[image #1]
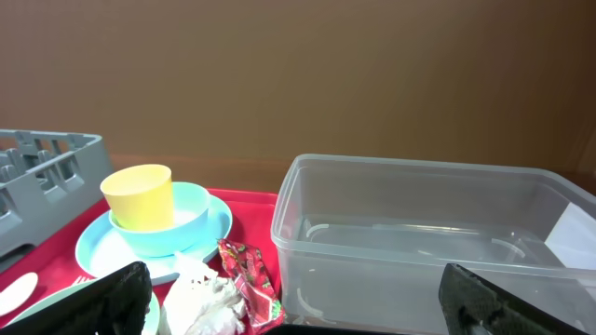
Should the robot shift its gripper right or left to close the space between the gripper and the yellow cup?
left
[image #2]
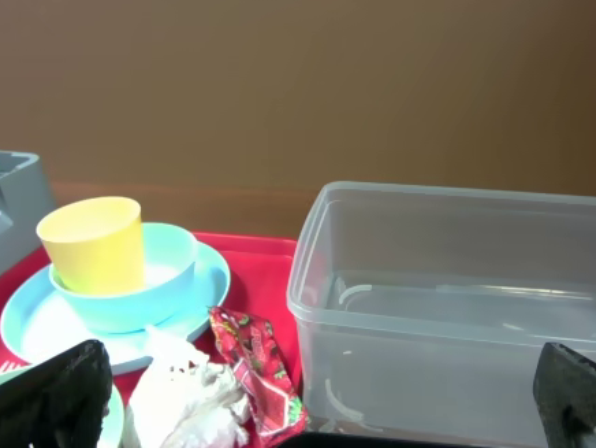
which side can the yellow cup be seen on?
left
